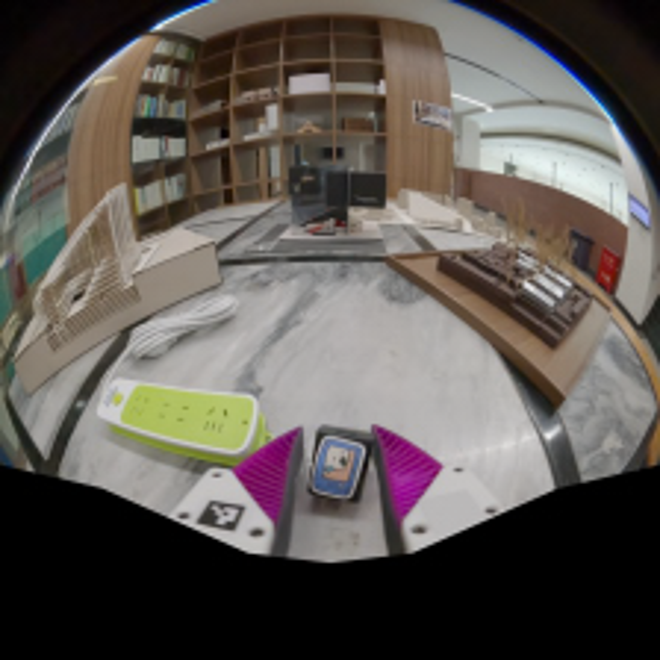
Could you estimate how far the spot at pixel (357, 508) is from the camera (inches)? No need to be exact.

6 in

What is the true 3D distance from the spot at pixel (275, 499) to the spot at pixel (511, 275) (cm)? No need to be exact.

51 cm

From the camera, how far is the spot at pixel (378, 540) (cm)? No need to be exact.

13 cm

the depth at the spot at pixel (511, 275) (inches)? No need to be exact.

16 in

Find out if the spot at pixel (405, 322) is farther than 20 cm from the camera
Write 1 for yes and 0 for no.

1

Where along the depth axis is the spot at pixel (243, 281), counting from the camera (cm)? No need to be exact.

47 cm

